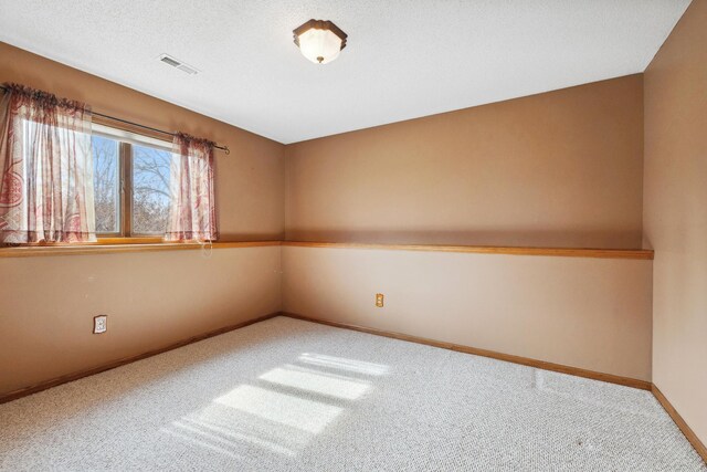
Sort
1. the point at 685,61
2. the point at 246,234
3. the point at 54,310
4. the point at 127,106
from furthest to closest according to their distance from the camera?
the point at 246,234 > the point at 127,106 > the point at 54,310 > the point at 685,61

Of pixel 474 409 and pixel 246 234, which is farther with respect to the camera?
pixel 246 234

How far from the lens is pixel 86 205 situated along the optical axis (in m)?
2.15

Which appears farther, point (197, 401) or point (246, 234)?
point (246, 234)

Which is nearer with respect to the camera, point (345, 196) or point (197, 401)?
point (197, 401)

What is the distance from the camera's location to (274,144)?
3869mm

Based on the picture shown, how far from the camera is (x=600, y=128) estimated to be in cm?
230

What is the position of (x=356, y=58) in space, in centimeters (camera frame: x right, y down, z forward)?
(2, -115, 204)

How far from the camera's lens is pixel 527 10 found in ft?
5.25

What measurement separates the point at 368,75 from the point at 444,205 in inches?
52.2

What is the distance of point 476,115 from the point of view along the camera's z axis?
277 cm

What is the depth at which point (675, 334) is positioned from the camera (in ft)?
5.61

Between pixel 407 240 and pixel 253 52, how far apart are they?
2038 millimetres

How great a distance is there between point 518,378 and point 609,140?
182cm

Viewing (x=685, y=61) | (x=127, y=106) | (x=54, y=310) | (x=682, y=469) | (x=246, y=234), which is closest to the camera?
(x=682, y=469)

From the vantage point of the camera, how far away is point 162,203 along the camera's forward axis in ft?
8.95

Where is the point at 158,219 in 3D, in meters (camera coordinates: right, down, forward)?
(-1.68, -0.14, 2.71)

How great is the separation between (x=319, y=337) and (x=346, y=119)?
2.16 metres

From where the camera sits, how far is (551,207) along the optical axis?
8.11ft

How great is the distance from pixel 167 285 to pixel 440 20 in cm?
276

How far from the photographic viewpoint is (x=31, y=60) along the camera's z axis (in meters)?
1.97

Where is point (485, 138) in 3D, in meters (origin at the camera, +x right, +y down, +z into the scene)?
(1.15, -0.84, 2.73)

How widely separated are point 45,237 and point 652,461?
3439 mm
